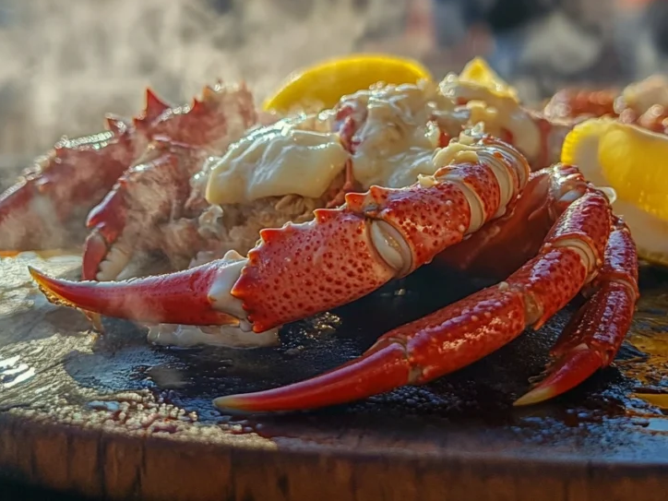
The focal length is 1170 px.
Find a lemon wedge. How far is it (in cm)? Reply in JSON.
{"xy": [342, 80], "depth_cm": 51.2}
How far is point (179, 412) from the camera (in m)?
0.337
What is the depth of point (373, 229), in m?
0.351
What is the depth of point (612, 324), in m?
0.358
